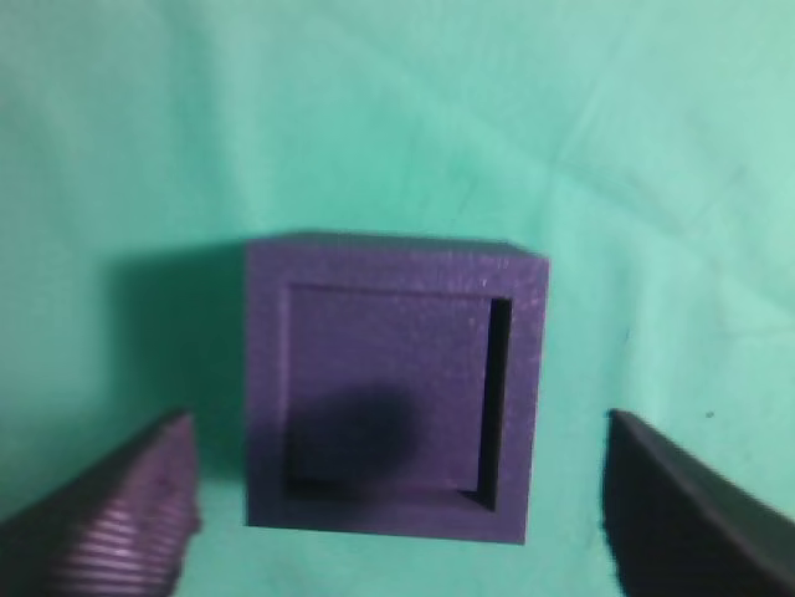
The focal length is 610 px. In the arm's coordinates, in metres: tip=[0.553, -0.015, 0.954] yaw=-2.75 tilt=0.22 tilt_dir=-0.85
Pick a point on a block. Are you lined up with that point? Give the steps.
Block: pixel (383, 392)
Where the gripper would land: (404, 323)
Gap right in the image: about -0.006 m
Gap up in the image: about -0.020 m
Image right, in the arm's axes = (cos(yaw), sin(yaw)) = (cos(-2.75), sin(-2.75)) = (-0.924, -0.382)
Image up, in the arm's axes = (-sin(yaw), cos(yaw)) = (0.382, -0.924)
Move = gap right * image right + gap up * image up = -0.006 * (-0.924, -0.382) + (-0.020) * (0.382, -0.924) = (-0.002, 0.021) m
Goal = tip + move = (0.553, -0.015) + (-0.002, 0.021) = (0.551, 0.006) m
Length of the move = sqrt((-0.002)^2 + 0.021^2) = 0.021 m
Lined up (within 0.02 m)? 0.021 >= 0.02, so no
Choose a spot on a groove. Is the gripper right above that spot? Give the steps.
Groove: pixel (263, 387)
Where the gripper would land: (404, 323)
Gap right in the image: about -0.040 m
Gap up in the image: about -0.019 m
Image right, in the arm's axes = (cos(yaw), sin(yaw)) = (cos(-2.75), sin(-2.75)) = (-0.924, -0.382)
Image up, in the arm's axes = (-sin(yaw), cos(yaw)) = (0.382, -0.924)
Move = gap right * image right + gap up * image up = -0.040 * (-0.924, -0.382) + (-0.019) * (0.382, -0.924) = (0.030, 0.033) m
Goal = tip + move = (0.553, -0.015) + (0.030, 0.033) = (0.583, 0.018) m
Length of the move = sqrt(0.030^2 + 0.033^2) = 0.045 m
Lined up (within 0.02 m)? 0.045 >= 0.02, so no
